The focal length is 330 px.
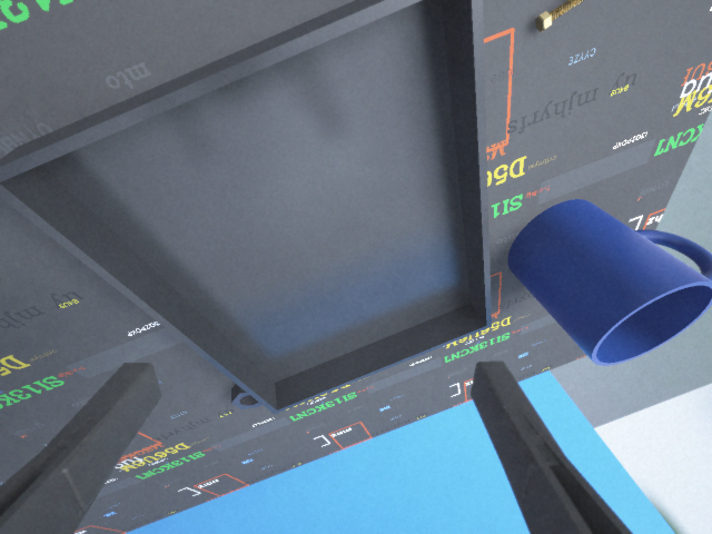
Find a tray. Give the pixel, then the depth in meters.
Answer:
(290, 197), 0.177 meters

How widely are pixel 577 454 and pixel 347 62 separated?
63.6 centimetres

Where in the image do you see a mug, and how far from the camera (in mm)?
[611,279], 188 mm

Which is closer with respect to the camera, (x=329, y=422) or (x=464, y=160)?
(x=464, y=160)

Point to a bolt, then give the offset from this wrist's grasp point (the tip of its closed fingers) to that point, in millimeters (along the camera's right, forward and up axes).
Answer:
(550,17), offset (99, 42, 148)

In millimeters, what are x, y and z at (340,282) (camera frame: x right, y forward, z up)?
(-10, 227, -10)

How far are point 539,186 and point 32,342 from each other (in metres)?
0.332

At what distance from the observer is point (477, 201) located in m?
0.183

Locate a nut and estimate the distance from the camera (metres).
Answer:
(243, 401), 0.278 metres

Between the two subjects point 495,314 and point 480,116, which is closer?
point 480,116

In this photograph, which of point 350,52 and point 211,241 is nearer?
point 350,52

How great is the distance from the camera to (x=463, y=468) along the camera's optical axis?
54.3 cm

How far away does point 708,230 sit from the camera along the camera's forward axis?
174.1cm

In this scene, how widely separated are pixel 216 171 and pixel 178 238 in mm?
45

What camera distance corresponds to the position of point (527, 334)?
0.347 metres

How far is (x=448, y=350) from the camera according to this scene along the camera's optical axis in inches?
12.95

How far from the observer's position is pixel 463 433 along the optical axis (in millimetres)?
578

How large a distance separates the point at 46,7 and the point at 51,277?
0.127 meters

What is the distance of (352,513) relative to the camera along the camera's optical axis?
54.2 cm

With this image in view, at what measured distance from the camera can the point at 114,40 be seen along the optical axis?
123 millimetres

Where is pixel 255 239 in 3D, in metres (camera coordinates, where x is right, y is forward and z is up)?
(-0.057, 0.189, 0.016)
